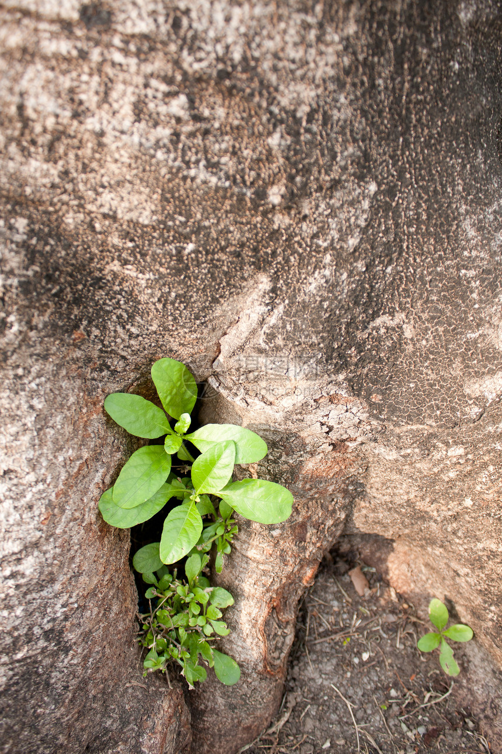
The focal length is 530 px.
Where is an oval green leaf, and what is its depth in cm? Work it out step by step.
Location: (233, 433)
Opposite edges: (186, 435), (267, 449)
Size in the image = sqrt((267 - 186)^2 + (449 - 435)^2) = 82 px
Real size: about 5.2 cm
Depth = focal length * real size / size in the image = 530 * 5.2 / 82 = 33.6 cm
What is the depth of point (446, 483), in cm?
38.0
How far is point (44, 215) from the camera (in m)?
0.276
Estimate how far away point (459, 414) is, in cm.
34.8
